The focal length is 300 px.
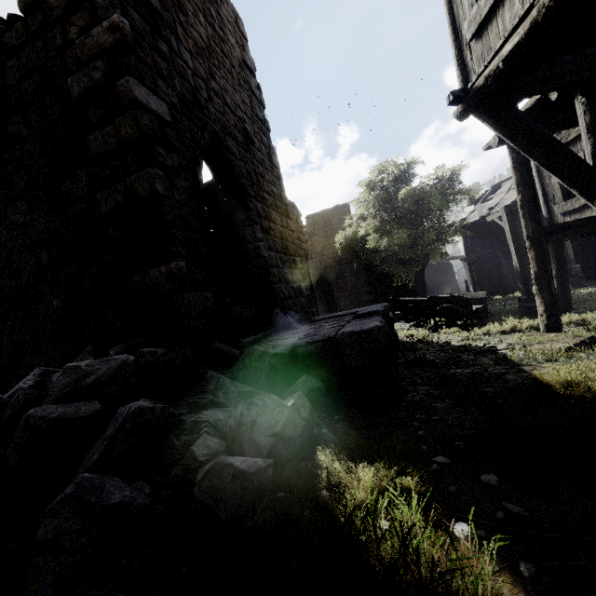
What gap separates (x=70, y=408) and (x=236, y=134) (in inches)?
264

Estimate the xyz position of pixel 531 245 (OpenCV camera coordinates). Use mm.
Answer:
(6103, -1377, 7797)

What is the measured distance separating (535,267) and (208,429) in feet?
29.5

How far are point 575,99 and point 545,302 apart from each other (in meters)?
4.57

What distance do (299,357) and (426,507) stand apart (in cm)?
241

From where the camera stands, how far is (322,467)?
209cm

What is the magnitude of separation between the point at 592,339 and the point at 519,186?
4.25 metres

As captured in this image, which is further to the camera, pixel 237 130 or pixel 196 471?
pixel 237 130

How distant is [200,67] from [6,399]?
256 inches

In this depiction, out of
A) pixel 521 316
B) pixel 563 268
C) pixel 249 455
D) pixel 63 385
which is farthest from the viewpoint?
pixel 521 316

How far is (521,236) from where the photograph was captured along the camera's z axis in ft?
72.3

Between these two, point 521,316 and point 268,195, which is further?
point 521,316

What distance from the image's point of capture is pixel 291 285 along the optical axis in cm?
821

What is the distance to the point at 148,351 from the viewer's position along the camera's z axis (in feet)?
10.3

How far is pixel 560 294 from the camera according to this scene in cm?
1020

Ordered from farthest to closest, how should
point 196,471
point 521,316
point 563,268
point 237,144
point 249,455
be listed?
point 521,316, point 563,268, point 237,144, point 249,455, point 196,471

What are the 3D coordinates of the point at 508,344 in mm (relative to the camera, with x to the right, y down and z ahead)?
(4825, 1054, 6816)

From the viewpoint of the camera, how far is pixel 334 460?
82.1 inches

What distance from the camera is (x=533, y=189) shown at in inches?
299

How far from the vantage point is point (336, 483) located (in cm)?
174

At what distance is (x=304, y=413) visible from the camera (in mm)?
2645

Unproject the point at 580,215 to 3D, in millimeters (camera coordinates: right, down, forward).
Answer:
(8566, -2498, 9031)
